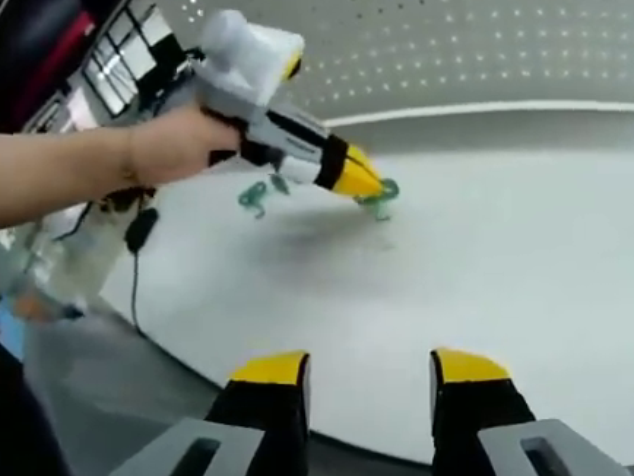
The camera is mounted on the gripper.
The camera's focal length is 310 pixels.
the table at 598,300 to the hook at 383,194 dist ... 8 inches.
the spot at 608,123 depth estimate ... 8 inches.
measured depth of the spot at 167,317 ... 14 inches.
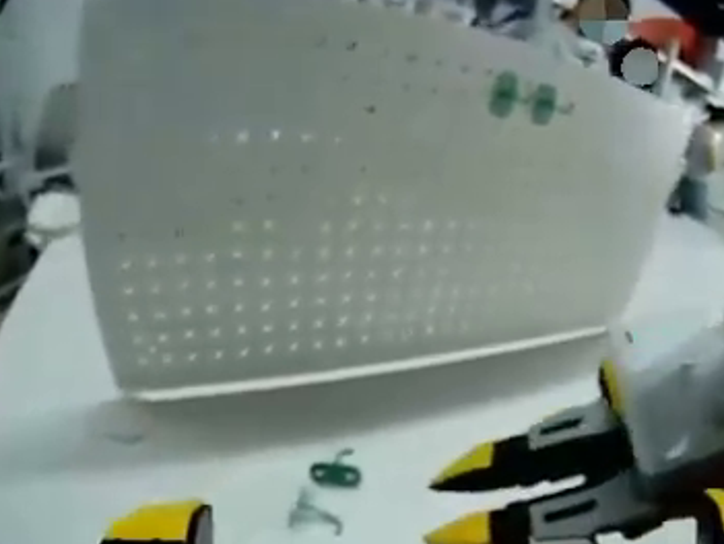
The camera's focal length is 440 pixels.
the white pegboard mounting plate at 359,207 to the spot at 654,163 dist ... 16 inches.
the white pegboard mounting plate at 359,207 depth estimate ... 15 inches.
measured depth of the spot at 415,149 ... 15 inches.
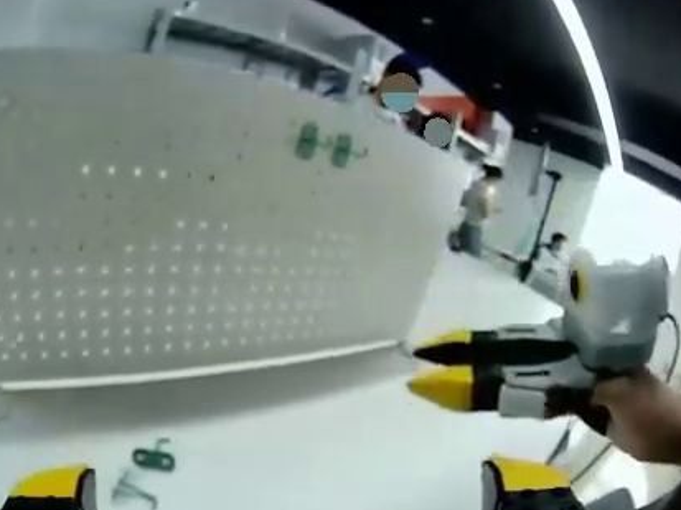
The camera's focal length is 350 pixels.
the white perforated mounting plate at 182,215 to the small green-and-metal hook assembly at 152,461 dist ... 10 inches.
the spot at 385,207 depth estimate ... 20 inches.
measured depth of the white perforated mounting plate at 182,215 ... 13 inches.
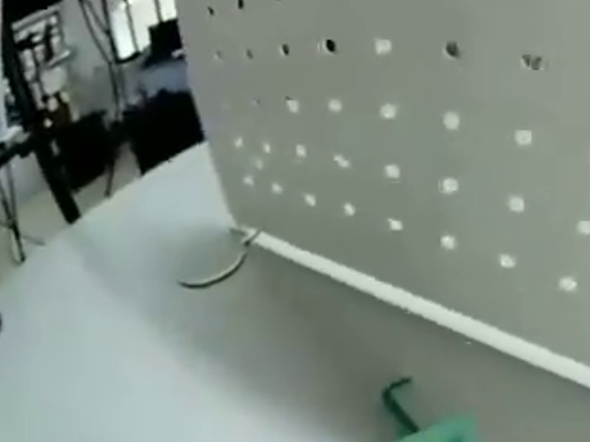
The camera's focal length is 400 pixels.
the spot at 439,55 to the small green hook assembly at 415,437 dist ... 5 inches.
the small green hook assembly at 415,437 depth estimate ... 5 inches.
measured depth of the spot at 589,214 ... 4 inches.
